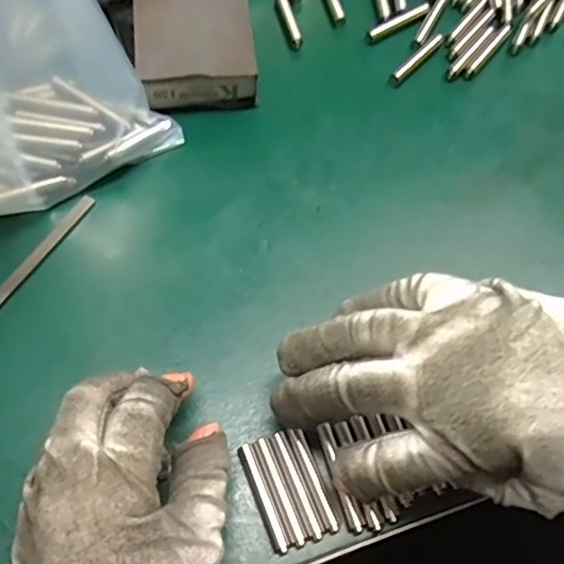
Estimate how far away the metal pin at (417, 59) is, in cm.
35.5
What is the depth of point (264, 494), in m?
0.25
